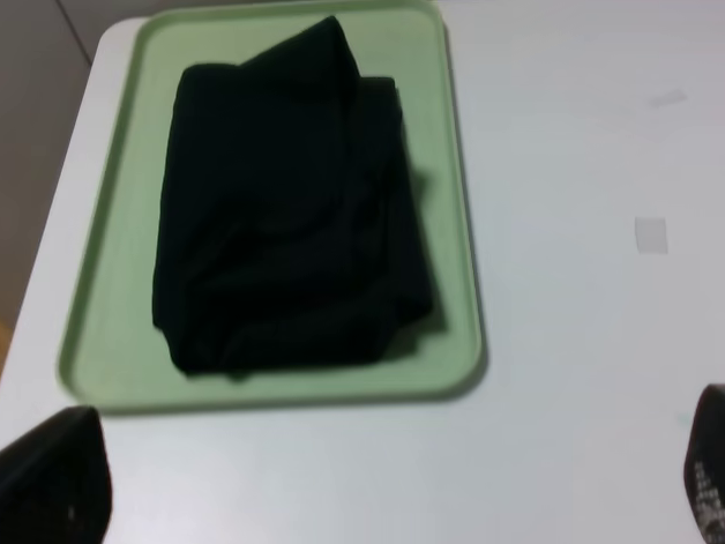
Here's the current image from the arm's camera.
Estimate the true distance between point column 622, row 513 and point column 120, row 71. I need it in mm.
About 516 mm
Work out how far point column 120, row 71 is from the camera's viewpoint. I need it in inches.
About 24.0 in
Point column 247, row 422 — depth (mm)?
About 429 mm
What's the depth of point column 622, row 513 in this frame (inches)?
About 15.1 in
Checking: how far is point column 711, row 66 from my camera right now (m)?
About 0.559 m
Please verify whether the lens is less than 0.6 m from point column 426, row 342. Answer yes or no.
Yes
